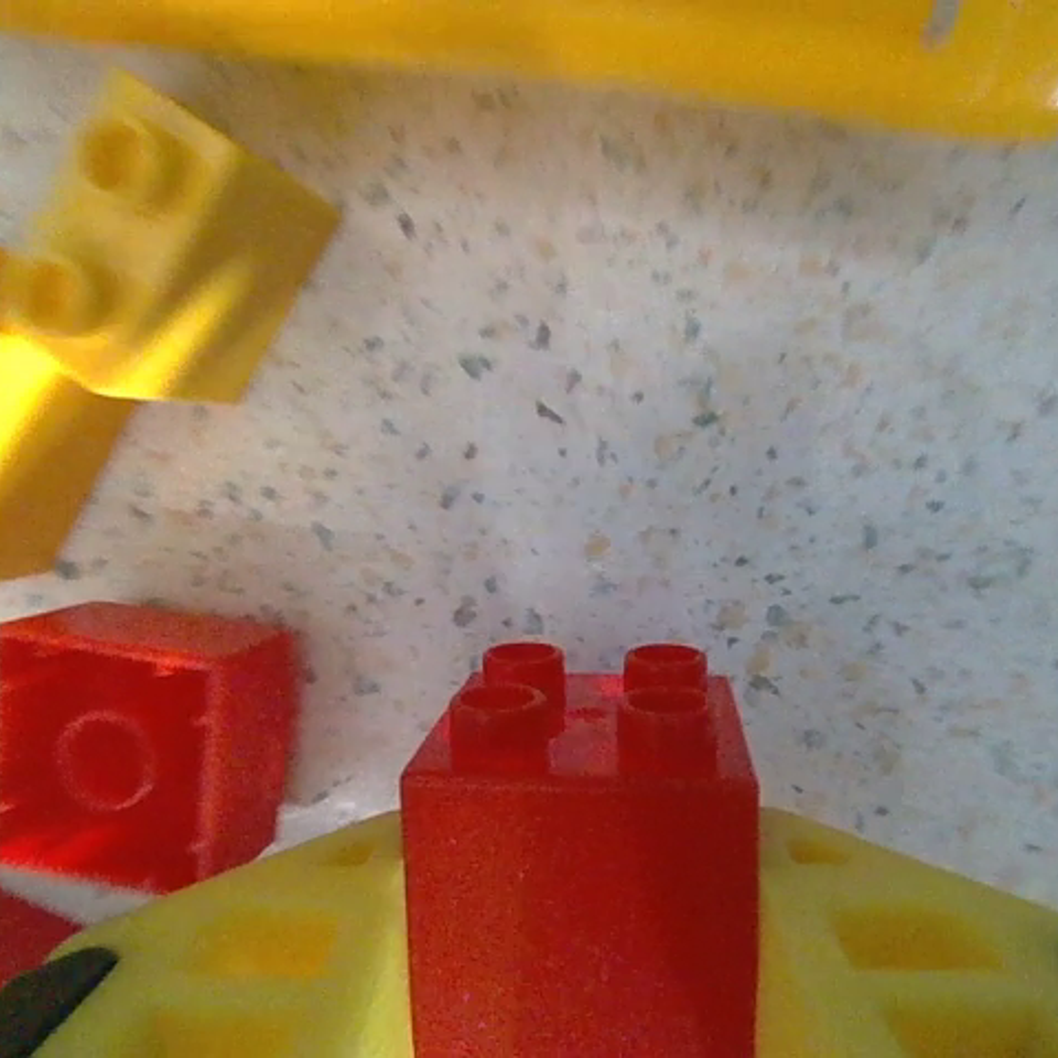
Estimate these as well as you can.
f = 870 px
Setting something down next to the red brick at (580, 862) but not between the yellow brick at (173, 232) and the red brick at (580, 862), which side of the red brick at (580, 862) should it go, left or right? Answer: Right.
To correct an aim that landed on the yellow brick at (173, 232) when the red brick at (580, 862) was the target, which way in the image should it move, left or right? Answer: Right.
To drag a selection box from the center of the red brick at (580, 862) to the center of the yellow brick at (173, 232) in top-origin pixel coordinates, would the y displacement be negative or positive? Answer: Negative.
